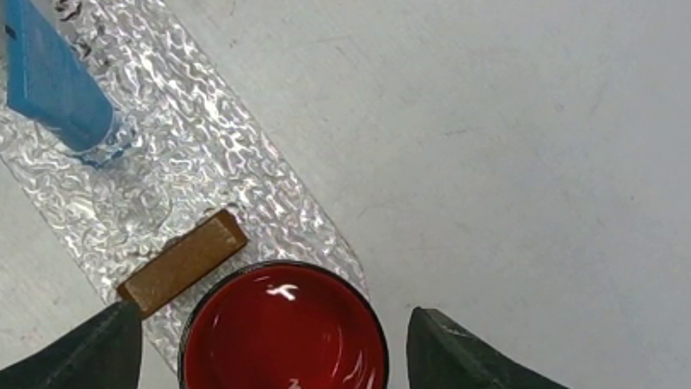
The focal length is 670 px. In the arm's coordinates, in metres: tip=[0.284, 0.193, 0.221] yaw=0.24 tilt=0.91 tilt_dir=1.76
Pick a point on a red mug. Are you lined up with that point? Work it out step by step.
Red mug: at (282, 355)
Spot straight below the gripper: (255, 289)
Offset right in the image ≈ 0.014 m
Offset up in the image ≈ -0.034 m
Image right, in the arm's axes = (cos(yaw), sin(yaw)) = (cos(0.24), sin(0.24)) = (0.971, 0.238)
Image up, in the arm's axes = (-sin(yaw), cos(yaw)) = (-0.238, 0.971)
Move = offset right × image right + offset up × image up = 0.014 × (0.971, 0.238) + (-0.034) × (-0.238, 0.971) = (0.022, -0.030) m
Goal = tip + move = (0.284, 0.193) + (0.022, -0.030) = (0.306, 0.163) m
Distance to move = √(0.022² + (-0.030)²) = 0.037 m
Lined up (within 0.02 m)? 0.037 ≥ 0.02, so no
